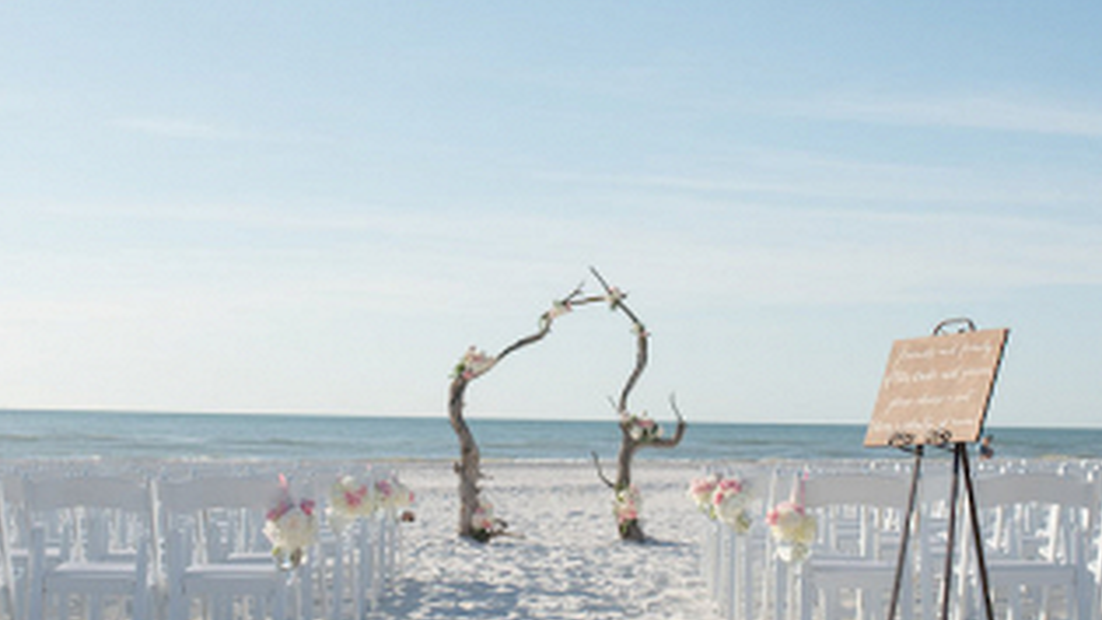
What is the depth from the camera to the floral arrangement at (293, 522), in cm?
582.6
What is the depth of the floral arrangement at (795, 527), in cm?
591.4
